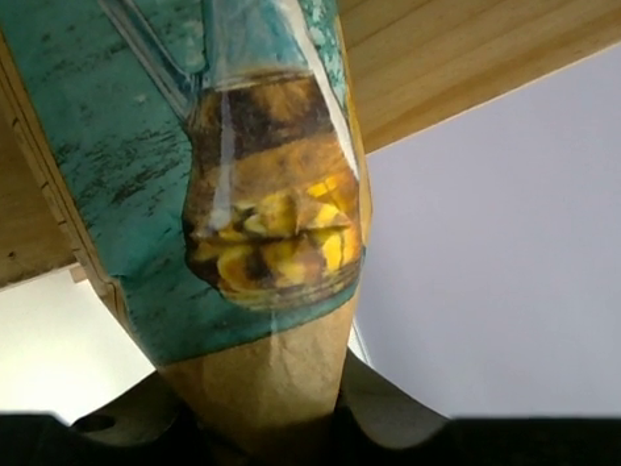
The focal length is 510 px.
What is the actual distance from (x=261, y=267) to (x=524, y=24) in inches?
6.13

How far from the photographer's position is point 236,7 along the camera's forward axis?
70mm

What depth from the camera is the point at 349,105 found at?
3.33 inches

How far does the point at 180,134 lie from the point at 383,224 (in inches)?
25.19

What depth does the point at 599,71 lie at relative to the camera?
538mm

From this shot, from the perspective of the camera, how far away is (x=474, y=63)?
195 millimetres

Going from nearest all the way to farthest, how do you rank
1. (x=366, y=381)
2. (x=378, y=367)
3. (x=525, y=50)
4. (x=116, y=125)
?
(x=116, y=125) < (x=366, y=381) < (x=525, y=50) < (x=378, y=367)

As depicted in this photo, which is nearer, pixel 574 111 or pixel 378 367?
pixel 574 111

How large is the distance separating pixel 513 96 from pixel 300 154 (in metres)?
0.573

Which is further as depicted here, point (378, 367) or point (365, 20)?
point (378, 367)

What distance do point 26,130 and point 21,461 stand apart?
0.181 feet

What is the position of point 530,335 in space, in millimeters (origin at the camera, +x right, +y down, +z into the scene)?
(266, 124, 629)

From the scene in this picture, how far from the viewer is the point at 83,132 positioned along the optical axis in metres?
0.072

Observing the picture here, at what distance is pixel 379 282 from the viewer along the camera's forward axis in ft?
2.368

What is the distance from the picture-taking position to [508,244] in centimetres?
62.1

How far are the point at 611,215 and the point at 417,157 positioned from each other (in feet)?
0.725

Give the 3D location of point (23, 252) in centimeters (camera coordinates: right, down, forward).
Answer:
(-9.4, 0.6, 16.1)

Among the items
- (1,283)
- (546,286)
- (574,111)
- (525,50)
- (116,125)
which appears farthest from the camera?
(546,286)

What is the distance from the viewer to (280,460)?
82 mm

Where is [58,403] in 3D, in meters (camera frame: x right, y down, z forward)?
(-0.184, 0.124, 0.355)

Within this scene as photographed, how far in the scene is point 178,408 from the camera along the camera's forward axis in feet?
0.260

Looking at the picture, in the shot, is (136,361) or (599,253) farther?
(599,253)

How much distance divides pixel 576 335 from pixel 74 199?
64.0cm
